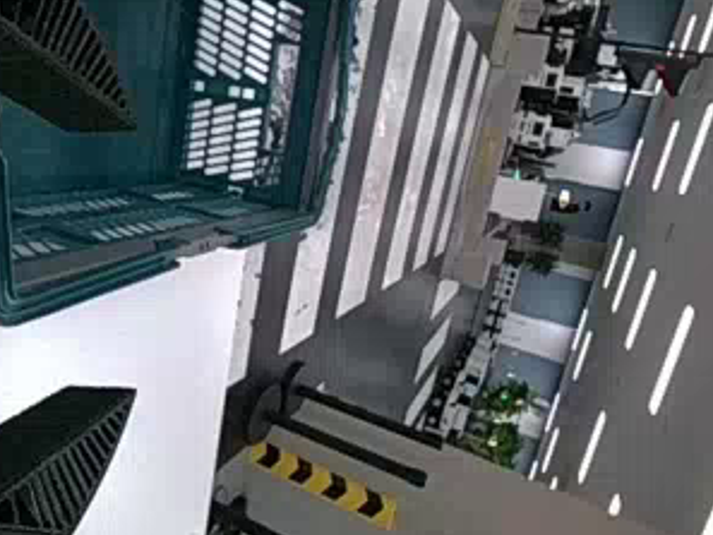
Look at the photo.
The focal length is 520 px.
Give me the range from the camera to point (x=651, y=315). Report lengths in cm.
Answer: 724.0
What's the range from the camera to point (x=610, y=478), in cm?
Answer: 676.7
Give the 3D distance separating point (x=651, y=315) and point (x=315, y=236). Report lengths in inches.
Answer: 243.5
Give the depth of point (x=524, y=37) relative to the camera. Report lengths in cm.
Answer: 604.2
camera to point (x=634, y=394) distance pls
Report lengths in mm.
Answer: 6947
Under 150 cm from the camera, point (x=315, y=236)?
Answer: no
